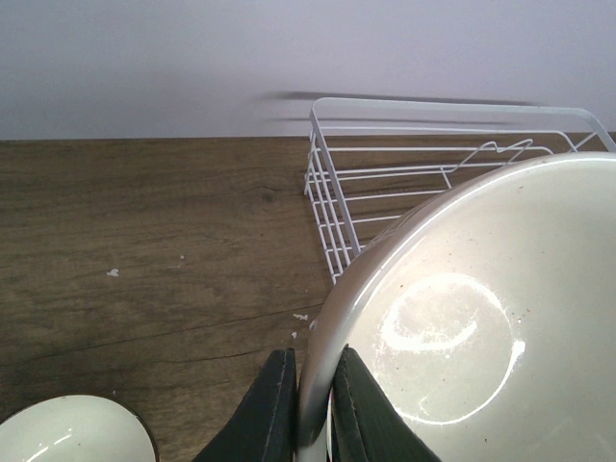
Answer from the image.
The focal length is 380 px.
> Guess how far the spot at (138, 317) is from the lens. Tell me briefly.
The depth is 0.341 m.
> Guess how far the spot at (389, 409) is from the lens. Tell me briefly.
The depth is 0.062 m.
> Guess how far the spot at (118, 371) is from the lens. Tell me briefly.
The depth is 0.316 m.
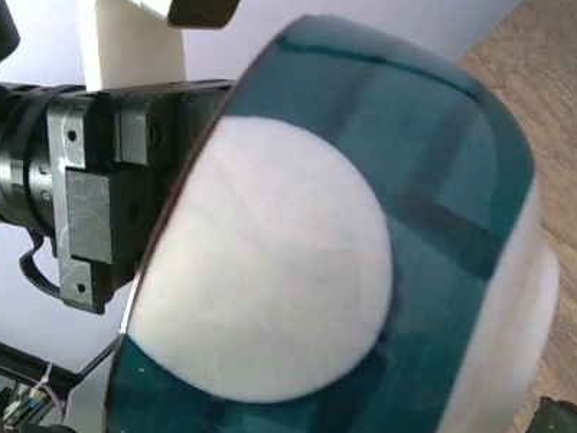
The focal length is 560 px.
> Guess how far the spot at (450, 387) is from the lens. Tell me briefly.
The depth is 0.084 m.
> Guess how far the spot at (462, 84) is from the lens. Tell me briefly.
The depth is 0.101 m.
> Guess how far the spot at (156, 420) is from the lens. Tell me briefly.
The depth is 0.086 m.
